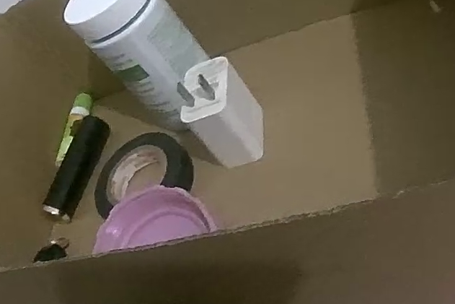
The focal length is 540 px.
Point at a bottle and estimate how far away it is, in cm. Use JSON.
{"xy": [117, 11], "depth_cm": 26.8}
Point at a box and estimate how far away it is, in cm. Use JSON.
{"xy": [313, 17], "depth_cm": 32.8}
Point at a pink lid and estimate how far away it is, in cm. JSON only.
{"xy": [161, 213], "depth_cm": 28.9}
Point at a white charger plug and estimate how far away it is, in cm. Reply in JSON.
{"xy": [225, 115], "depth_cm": 27.4}
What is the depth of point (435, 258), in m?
0.160
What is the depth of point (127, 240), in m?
0.296
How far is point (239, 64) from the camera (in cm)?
35.3
